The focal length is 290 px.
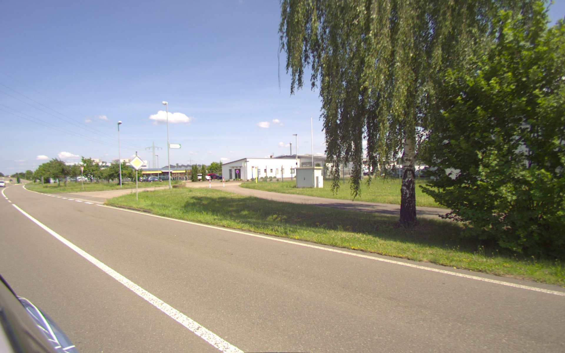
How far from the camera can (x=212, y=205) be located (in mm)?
15813

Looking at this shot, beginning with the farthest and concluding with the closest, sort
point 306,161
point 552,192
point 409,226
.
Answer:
point 306,161 → point 409,226 → point 552,192

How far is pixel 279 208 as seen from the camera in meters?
12.6

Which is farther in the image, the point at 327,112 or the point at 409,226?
the point at 327,112

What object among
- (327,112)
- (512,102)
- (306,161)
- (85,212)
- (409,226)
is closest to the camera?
(512,102)

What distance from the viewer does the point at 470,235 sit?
710cm

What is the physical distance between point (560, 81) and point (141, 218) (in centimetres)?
1267

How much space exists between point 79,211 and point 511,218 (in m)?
17.0

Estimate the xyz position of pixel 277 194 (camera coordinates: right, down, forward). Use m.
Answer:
(-0.02, 1.30, 21.13)

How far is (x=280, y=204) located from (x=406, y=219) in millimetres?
6315

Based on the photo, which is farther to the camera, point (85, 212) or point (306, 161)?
point (306, 161)

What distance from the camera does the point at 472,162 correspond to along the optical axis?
20.2 ft

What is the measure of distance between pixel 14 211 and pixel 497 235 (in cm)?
2068

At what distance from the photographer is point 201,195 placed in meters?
19.0

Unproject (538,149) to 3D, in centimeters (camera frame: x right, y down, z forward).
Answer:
(472, -45, 532)

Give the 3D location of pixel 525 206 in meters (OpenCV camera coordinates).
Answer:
(4.88, 0.60, 5.79)

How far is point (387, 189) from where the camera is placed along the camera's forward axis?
19498 millimetres

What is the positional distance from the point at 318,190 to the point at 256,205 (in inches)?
327

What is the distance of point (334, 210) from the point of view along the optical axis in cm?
1130

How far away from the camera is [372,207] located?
12343mm

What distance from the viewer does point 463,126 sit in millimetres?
7367

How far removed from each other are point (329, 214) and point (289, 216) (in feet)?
5.13

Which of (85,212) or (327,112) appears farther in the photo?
(85,212)
